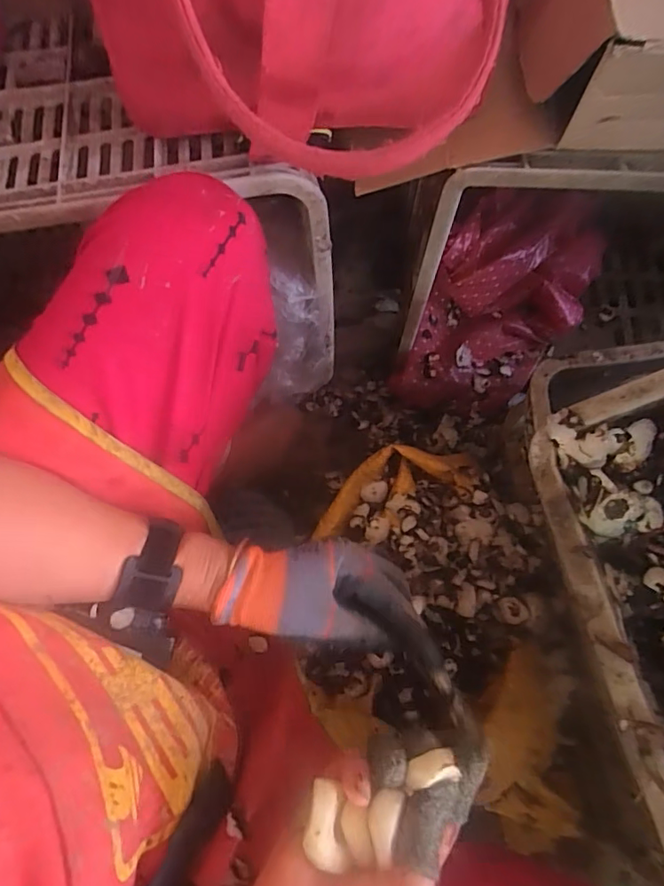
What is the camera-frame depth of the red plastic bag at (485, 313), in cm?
70.2
